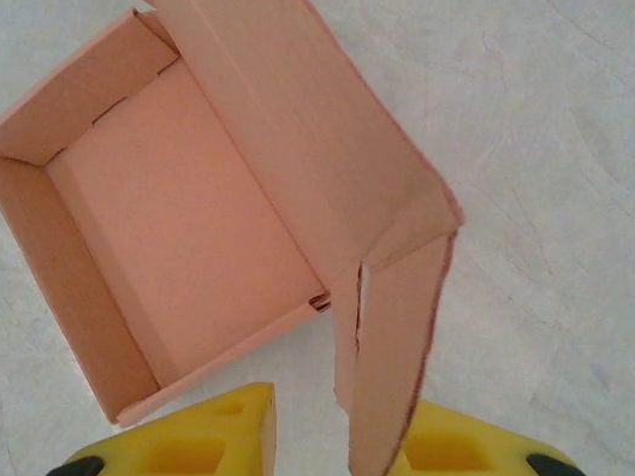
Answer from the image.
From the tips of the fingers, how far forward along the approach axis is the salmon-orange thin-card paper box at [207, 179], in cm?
16.6 cm.
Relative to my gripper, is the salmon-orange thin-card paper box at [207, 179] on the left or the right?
Should be left.
